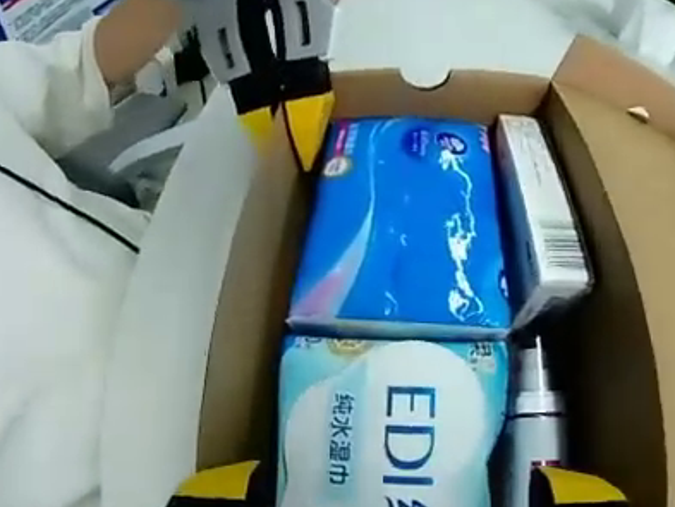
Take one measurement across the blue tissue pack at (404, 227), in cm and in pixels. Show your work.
Actual span ≈ 9.3 cm
Edges: (309, 225), (501, 230)
Apparent span = sqrt((501 - 309)^2 + (230 - 225)^2) = 192 px
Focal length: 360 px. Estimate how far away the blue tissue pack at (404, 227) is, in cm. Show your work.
Distance = focal length * actual span / apparent span = 360 * 9.3 / 192 = 17.4 cm
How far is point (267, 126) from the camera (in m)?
0.171
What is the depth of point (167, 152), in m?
0.386
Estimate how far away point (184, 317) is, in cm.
21.4
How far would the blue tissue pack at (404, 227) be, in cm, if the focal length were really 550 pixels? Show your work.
Distance = focal length * actual span / apparent span = 550 * 9.3 / 192 = 26.6 cm
